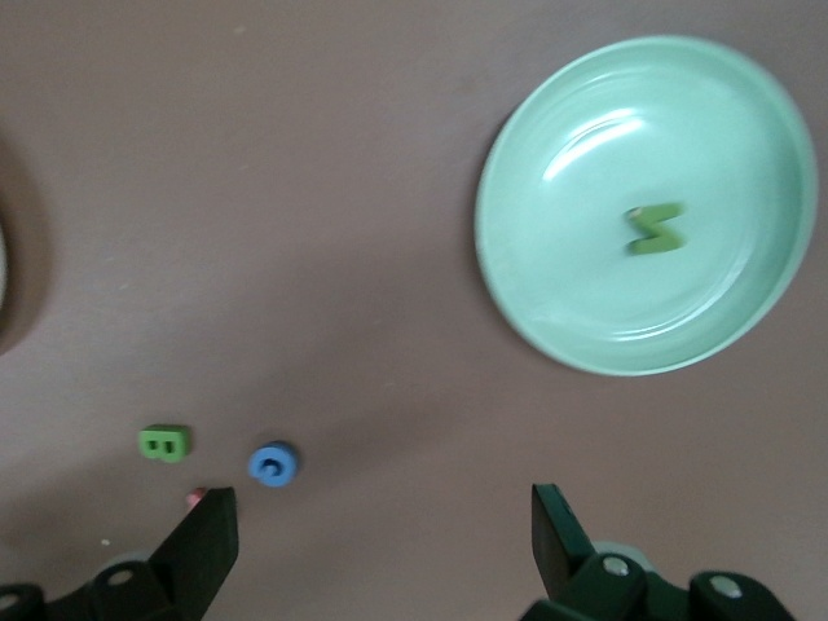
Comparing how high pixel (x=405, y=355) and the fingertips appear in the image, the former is higher.
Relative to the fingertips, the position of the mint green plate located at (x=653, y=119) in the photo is higher.
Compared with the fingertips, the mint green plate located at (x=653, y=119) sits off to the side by 158 mm to the right.
